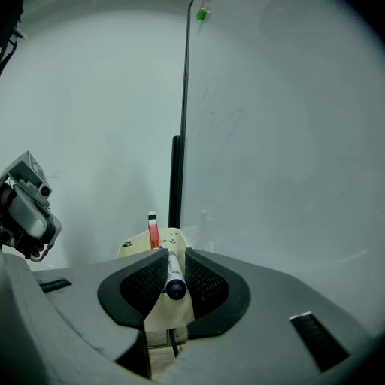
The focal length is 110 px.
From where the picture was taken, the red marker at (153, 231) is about 160 millimetres away.
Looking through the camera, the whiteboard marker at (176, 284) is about 82 millimetres away.
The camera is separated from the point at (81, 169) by 425 millimetres.
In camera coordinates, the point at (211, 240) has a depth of 94 millimetres.
